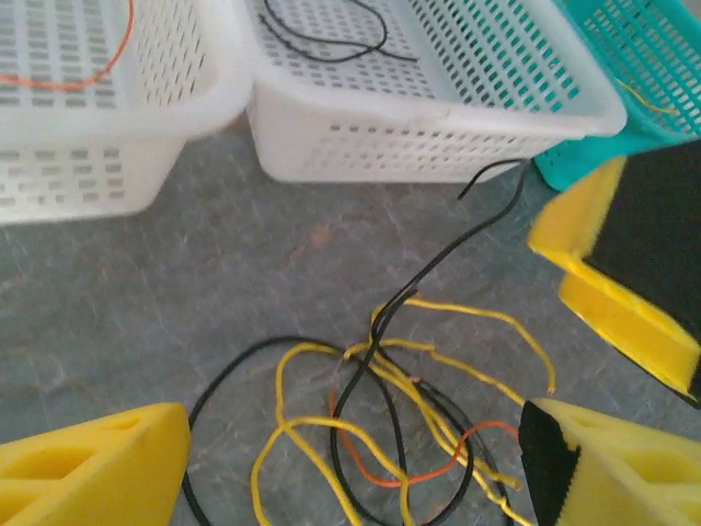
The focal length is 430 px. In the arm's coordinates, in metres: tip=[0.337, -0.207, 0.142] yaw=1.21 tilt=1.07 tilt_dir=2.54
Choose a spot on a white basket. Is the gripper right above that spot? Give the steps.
White basket: at (505, 84)
Spot straight below the gripper: (240, 481)
Gap right in the image ~ 0.165 m
Gap up in the image ~ 0.292 m
Image right, in the arm's axes = (cos(yaw), sin(yaw)) = (cos(1.21), sin(1.21)) = (0.353, 0.936)
Image up, in the arm's axes = (-sin(yaw), cos(yaw)) = (-0.936, 0.353)
Move = gap right * image right + gap up * image up = 0.165 * (0.353, 0.936) + 0.292 * (-0.936, 0.353) = (-0.215, 0.258) m
Target = tip + move = (0.337, -0.207) + (-0.215, 0.258) = (0.122, 0.051) m
Length of the move = sqrt((-0.215)**2 + 0.258**2) = 0.336 m
Lined up (within 0.02 m)? 0.336 >= 0.02, so no
